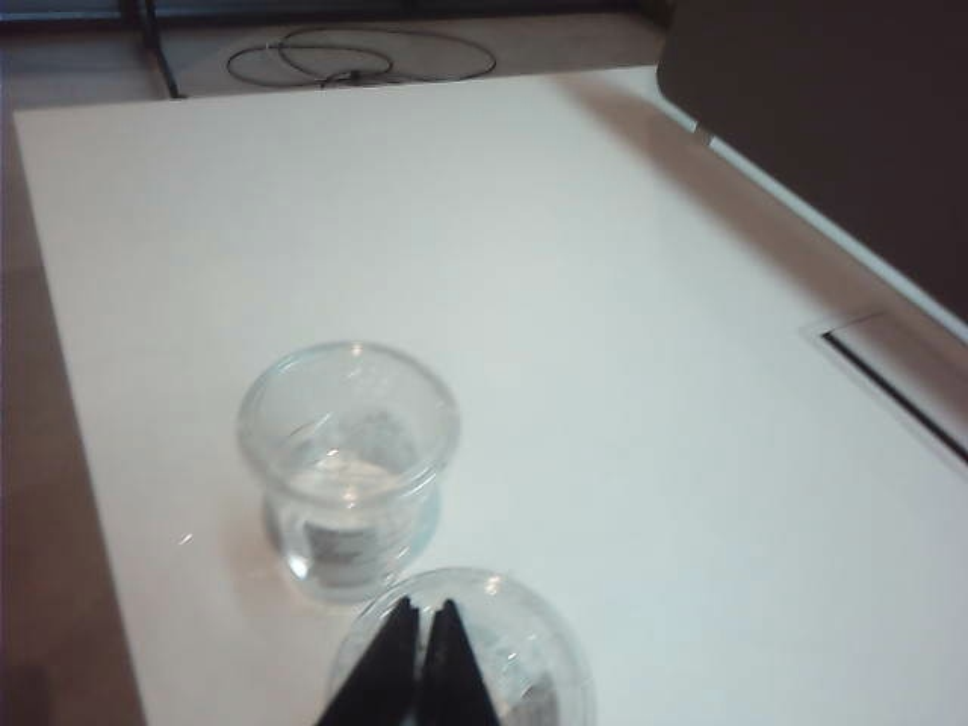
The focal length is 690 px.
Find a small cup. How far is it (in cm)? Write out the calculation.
Location: (348, 427)
Edges: (265, 496), (457, 436)
Size in the image = √((457 - 265)² + (496 - 436)²) = 201 px
True size ≈ 8.4 cm
Distance from the camera = focal length · true size / size in the image = 690 · 8.4 / 201 = 28.8 cm
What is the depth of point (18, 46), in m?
2.200
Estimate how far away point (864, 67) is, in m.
0.626
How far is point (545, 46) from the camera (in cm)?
284.5
